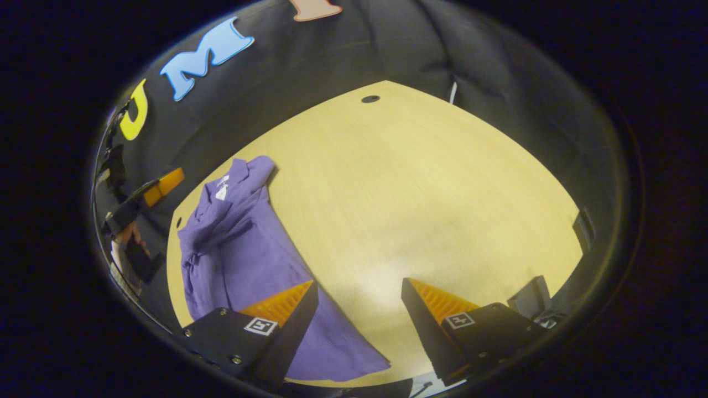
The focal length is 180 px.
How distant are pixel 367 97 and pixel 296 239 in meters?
0.52

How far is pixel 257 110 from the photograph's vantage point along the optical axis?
48.6 cm

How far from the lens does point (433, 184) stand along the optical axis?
0.794 ft

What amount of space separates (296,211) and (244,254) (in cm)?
14.1

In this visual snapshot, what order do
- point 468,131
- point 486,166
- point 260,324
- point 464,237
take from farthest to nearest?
1. point 468,131
2. point 486,166
3. point 464,237
4. point 260,324

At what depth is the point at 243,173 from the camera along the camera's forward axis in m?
0.41

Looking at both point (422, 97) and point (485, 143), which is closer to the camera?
point (485, 143)

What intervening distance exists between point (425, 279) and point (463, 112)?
41.2cm

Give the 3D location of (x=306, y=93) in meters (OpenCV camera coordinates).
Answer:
(-0.176, -0.449, 0.508)

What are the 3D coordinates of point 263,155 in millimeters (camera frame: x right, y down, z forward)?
(-247, -147, 420)

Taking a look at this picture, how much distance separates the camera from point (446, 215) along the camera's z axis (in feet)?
0.69

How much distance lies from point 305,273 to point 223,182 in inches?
17.59

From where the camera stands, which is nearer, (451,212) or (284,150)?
(451,212)

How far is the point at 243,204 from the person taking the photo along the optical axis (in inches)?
11.75

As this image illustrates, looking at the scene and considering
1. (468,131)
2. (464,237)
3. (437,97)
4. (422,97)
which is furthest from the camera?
(437,97)

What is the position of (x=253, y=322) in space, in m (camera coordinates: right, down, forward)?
(-0.053, 0.070, 0.061)

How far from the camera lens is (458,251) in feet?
0.60

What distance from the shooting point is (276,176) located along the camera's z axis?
373 millimetres

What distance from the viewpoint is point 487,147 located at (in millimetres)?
244

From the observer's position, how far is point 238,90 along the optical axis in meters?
0.39

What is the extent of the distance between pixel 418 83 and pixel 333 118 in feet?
1.47

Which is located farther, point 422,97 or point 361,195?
point 422,97

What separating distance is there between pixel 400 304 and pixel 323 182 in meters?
0.25
